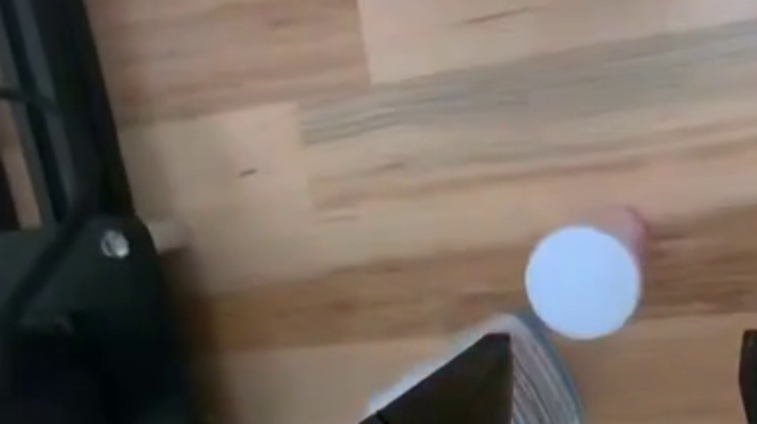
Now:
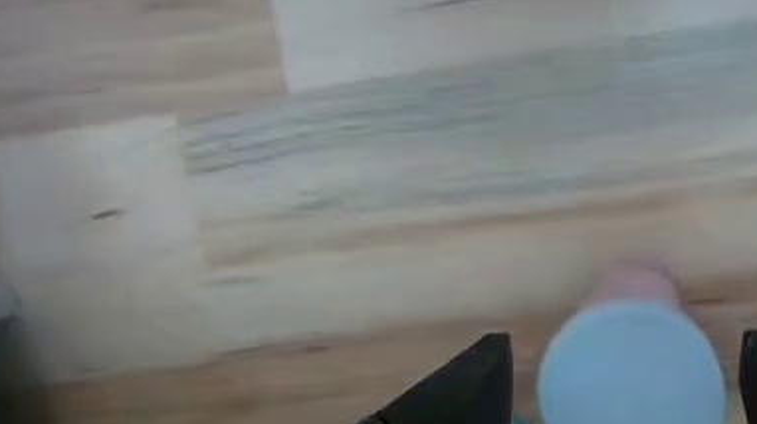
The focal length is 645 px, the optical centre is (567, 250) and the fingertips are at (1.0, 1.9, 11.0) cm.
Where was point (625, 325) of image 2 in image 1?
[577, 240]
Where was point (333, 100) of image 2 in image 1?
[406, 90]
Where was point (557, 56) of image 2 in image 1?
[573, 55]
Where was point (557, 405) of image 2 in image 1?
[538, 286]
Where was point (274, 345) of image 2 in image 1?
[365, 266]
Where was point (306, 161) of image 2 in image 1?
[385, 134]
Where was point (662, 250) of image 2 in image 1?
[637, 198]
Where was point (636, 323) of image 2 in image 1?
[584, 239]
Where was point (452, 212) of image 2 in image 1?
[490, 170]
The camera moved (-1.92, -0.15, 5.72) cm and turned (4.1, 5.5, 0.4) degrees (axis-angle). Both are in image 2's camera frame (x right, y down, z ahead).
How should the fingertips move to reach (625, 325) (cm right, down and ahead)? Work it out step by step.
In image 1: (577, 240)
Lens distortion: small
Without the rotation = (577, 240) rotated by (-4.1, -5.5, -0.4) degrees = (515, 286)
Parallax in x = 515 - 625 = -110 px
Pixels from centre = 515 - 567 = -52 px
Depth = (focal length * move right - pixels from centre * move ahead) / parallax = (645 * (-1.92) - (-52) * 5.72) / (-110) = (-1238.4 - (-297.44)) / (-110) = -940.96 / (-110) = 8.6 cm
Right of the camera = (x - centre x) * depth / focal length = (625 - 567) * 8.6 / 645 = 0.8 cm
Down from the camera = (y - centre y) * depth / focal length = (325 - 250) * 8.6 / 645 = 1.0 cm
Offset = (right, down, depth) - fingertips = (0.8, 1.0, 8.6) - (1.0, 1.9, 11.0) = (-0.2, -0.9, -2.4) cm
Between the fingers? maybe
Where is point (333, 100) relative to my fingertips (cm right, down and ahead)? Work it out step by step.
In image 1: (406, 90)
Lens distortion: small
Without the rotation = (406, 90) rotated by (-4.1, -5.5, -0.4) degrees = (340, 136)
Parallax in y = 136 - 100 = 36 px
Pixels from centre = 136 - 250 = -114 px
Depth = (focal length * move down - pixels from centre * move ahead) / parallax = (645 * (-0.15) - (-114) * 5.72) / 36 = (-96.75 - (-652.08)) / 36 = 555.33 / 36 = 15.4 cm
Right of the camera = (x - centre x) * depth / focal length = (333 - 567) * 15.4 / 645 = -5.6 cm
Down from the camera = (y - centre y) * depth / focal length = (100 - 250) * 15.4 / 645 = -3.6 cm
Offset = (right, down, depth) - fingertips = (-5.6, -3.6, 15.4) - (1.0, 1.9, 11.0) = (-6.6, -5.5, 4.4) cm
Between the fingers? no
